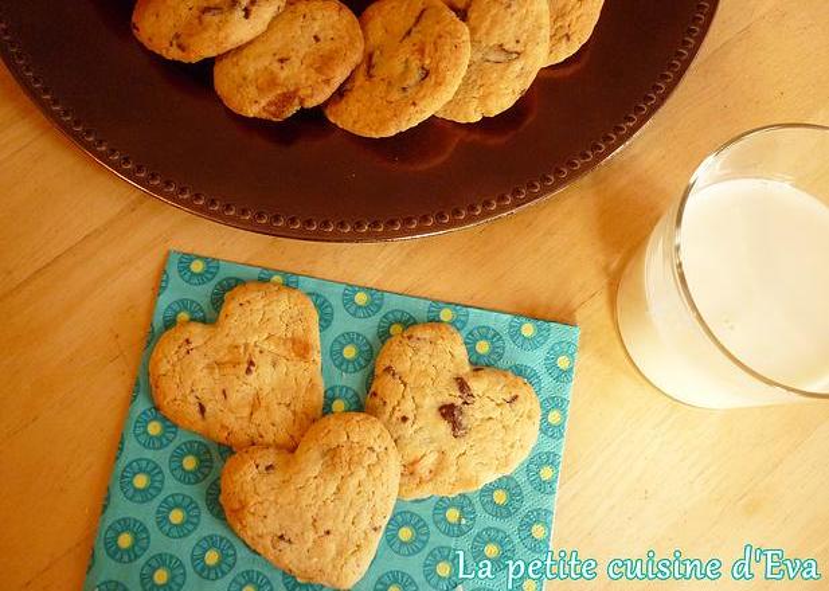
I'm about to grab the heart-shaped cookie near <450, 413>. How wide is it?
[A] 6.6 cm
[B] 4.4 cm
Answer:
A
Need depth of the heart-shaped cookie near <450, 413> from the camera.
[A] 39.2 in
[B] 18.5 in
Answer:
B
